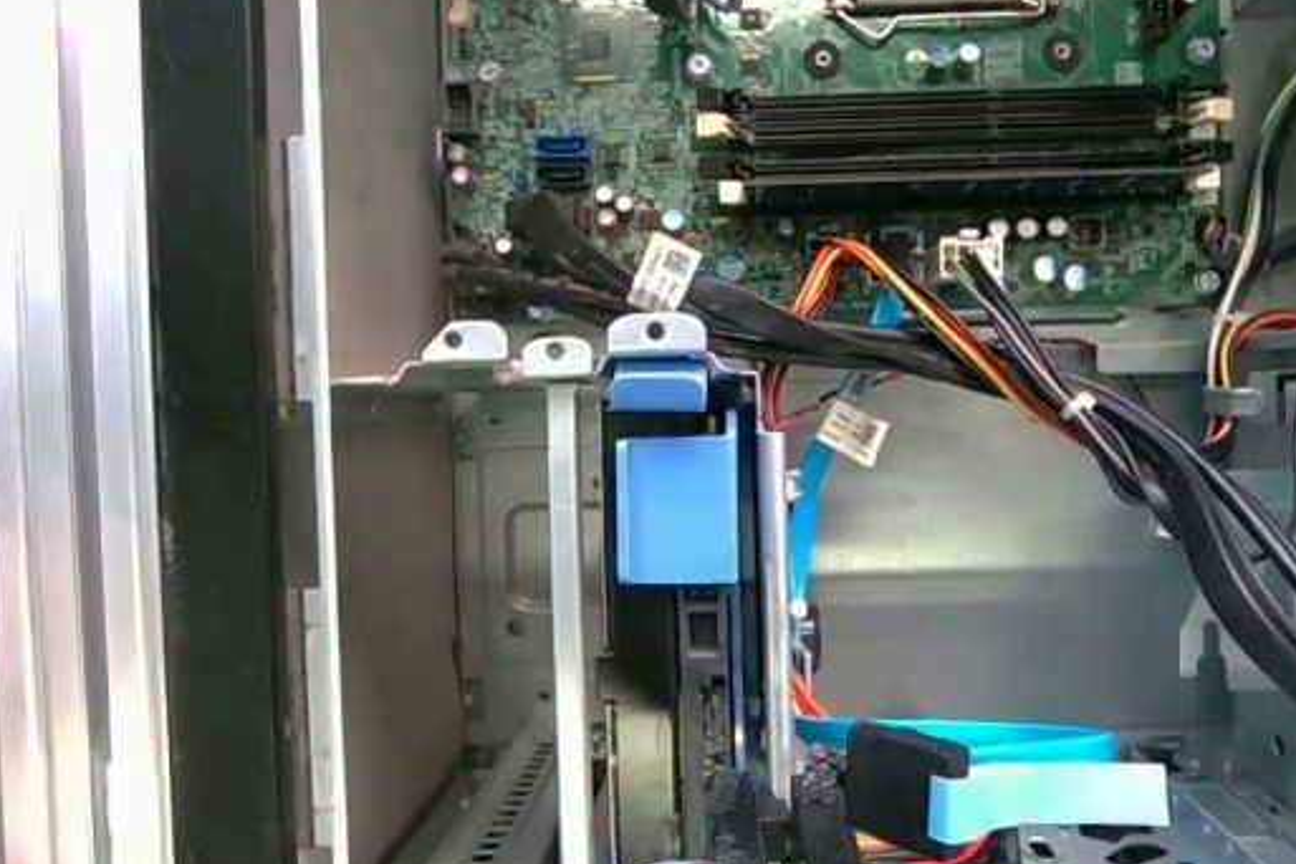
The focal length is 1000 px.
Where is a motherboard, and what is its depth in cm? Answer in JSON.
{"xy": [769, 31], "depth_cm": 31.5}
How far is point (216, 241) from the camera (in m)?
0.16
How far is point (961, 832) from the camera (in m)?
0.17
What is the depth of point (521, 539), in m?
0.34
